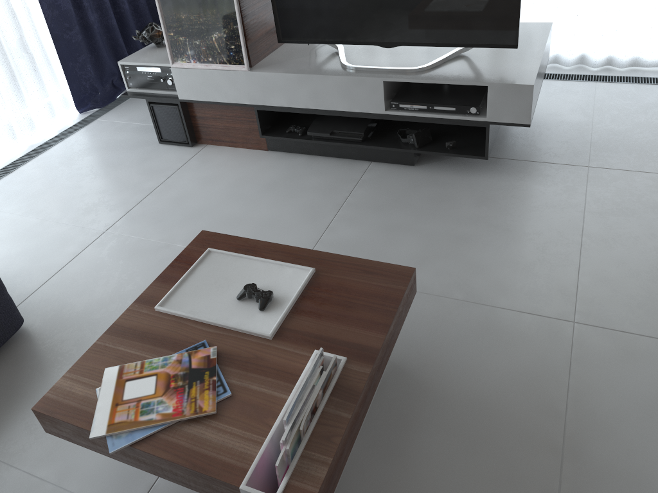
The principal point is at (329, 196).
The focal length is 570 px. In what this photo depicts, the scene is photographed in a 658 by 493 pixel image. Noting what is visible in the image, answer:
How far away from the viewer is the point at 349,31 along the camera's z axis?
2.84 meters

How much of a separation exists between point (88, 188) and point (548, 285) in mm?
2411

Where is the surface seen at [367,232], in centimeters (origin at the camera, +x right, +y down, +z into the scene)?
(17, 16, 252)

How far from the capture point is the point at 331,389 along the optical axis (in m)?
1.41

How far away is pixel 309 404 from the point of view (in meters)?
1.34

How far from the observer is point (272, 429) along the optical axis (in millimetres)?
1334

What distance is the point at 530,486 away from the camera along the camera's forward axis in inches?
59.0

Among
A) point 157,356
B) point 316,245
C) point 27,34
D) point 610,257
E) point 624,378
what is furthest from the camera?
point 27,34

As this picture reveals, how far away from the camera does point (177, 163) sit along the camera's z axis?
3277 mm

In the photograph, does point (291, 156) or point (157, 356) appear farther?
point (291, 156)

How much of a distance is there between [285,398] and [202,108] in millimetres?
2238

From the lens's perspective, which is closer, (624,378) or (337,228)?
(624,378)

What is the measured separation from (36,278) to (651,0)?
145 inches

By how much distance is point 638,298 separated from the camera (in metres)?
2.01

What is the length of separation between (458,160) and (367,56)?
0.72 metres

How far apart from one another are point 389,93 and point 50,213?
1861mm

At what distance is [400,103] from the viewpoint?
8.92ft

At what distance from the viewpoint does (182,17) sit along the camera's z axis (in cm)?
297

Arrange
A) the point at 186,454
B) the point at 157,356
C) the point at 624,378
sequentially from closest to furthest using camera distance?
the point at 186,454 < the point at 157,356 < the point at 624,378

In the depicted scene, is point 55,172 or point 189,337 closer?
point 189,337

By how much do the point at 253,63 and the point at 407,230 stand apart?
125cm

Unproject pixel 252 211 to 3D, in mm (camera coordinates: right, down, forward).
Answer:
(-374, 76, 2761)

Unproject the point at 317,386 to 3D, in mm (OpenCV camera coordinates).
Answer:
(-27, 461, 1375)
